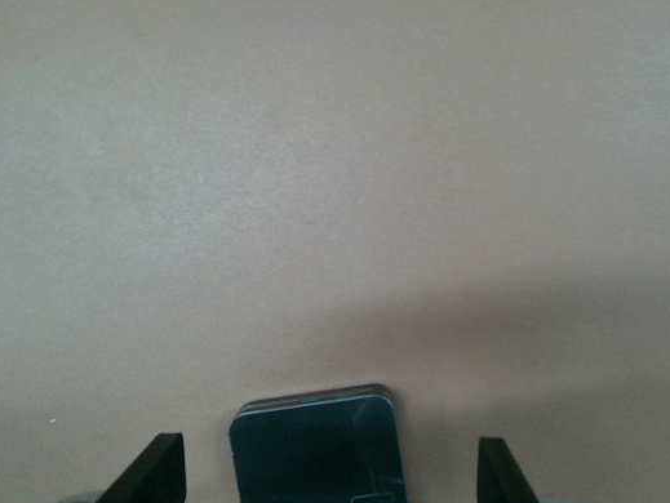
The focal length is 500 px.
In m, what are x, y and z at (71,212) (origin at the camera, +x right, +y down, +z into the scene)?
(-0.118, -0.018, 0.233)

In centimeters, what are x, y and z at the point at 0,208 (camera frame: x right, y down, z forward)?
(-15.1, -1.9, 23.5)

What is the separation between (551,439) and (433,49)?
182mm

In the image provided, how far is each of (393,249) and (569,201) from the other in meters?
0.081

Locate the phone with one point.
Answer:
[324, 479]

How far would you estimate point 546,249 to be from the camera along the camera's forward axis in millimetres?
216

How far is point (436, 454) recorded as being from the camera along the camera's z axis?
0.220 m

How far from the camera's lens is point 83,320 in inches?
9.15

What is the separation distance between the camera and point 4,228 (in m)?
0.235

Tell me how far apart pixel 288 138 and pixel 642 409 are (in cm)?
20.0

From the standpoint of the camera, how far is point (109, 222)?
0.759 feet

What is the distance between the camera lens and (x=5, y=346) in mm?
235

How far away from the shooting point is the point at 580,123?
215 mm

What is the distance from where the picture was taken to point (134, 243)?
0.756 ft

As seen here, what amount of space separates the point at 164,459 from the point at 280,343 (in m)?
0.092
